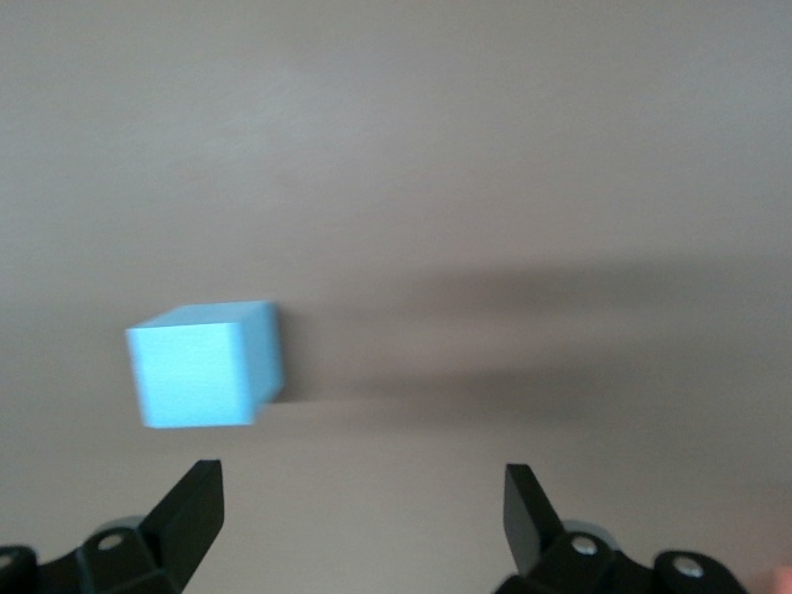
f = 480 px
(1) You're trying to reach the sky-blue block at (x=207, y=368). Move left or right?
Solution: From the hand's current position, the sky-blue block at (x=207, y=368) is to the left.
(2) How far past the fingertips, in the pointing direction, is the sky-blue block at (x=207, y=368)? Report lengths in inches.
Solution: Along the tool axis, the sky-blue block at (x=207, y=368) sits beyond the tool tip by 3.9in.
